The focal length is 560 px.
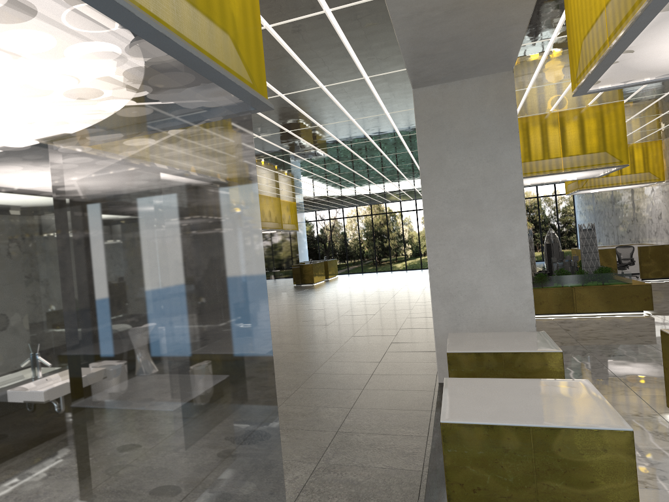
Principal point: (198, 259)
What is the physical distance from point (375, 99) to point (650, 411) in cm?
794

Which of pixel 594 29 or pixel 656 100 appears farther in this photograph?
pixel 656 100

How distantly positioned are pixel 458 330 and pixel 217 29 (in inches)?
322

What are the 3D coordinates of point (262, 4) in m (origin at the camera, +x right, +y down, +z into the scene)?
(0.85, -3.36, 7.36)

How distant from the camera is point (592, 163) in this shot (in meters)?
15.6

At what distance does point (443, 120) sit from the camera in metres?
9.96

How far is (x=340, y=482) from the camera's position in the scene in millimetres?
6272

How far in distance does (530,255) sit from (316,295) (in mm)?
13000

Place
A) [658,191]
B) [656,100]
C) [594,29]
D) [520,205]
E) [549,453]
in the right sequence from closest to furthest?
[549,453]
[594,29]
[520,205]
[656,100]
[658,191]

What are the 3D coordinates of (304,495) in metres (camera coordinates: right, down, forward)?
(1.12, 2.54, 6.00)

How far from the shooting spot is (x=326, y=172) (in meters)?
24.6

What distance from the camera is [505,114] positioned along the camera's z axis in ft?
31.3

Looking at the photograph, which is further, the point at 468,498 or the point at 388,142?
the point at 388,142

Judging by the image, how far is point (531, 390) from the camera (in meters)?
5.18

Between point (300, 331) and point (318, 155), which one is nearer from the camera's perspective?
point (300, 331)

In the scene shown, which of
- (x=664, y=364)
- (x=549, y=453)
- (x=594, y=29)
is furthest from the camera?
(x=664, y=364)

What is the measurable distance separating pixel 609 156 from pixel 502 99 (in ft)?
27.8

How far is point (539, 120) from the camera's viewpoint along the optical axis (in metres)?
16.1

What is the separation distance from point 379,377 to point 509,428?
676cm

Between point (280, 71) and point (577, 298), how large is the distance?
1207 centimetres

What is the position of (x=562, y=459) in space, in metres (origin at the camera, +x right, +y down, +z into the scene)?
(2.74, 1.51, 4.21)

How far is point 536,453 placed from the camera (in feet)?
14.0

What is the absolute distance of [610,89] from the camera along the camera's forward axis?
6255 mm
